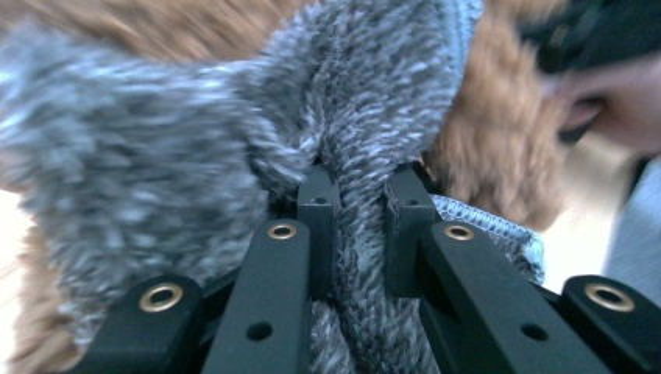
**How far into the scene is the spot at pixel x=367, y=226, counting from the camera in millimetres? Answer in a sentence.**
Its depth is about 95 millimetres.

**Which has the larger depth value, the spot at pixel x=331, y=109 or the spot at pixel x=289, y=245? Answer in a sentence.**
The spot at pixel x=331, y=109 sits farther back.

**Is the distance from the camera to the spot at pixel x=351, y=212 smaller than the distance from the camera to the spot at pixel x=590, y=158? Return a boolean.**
true

